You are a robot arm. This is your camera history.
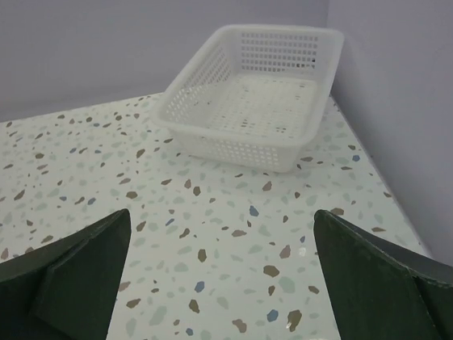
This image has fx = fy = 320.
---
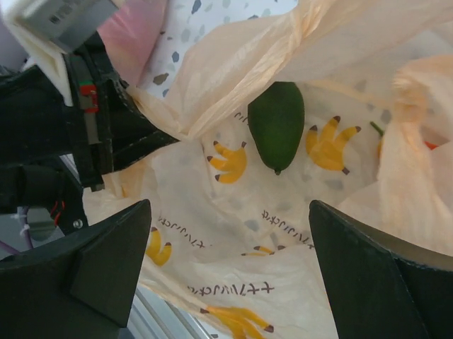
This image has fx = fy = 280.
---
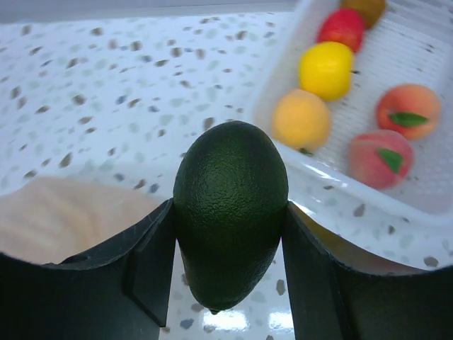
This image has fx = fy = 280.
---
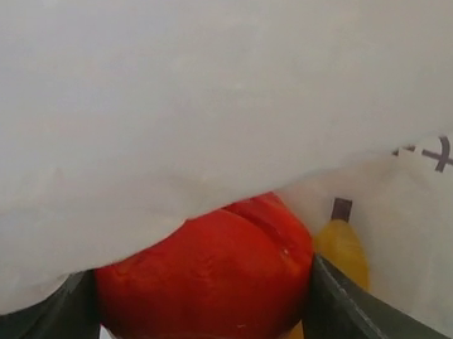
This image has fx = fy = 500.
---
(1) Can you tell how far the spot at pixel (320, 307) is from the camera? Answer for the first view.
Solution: 0.377 m
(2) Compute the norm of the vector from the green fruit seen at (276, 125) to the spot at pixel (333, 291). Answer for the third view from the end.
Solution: 0.194 m
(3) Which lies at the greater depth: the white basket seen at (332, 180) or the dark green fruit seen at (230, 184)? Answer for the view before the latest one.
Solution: the white basket
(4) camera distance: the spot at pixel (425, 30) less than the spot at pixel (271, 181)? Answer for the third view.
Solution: nope
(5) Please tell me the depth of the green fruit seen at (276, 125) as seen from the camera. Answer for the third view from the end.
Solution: 0.282 m
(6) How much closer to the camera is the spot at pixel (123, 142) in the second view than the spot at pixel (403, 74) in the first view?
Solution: 0.235 m
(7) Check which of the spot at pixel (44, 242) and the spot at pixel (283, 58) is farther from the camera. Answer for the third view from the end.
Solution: the spot at pixel (44, 242)
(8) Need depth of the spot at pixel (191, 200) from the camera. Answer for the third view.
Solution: 0.125 m
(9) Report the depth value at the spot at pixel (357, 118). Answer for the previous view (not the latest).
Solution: 0.414 m
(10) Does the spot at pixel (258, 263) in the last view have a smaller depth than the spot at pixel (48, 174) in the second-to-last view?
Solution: yep
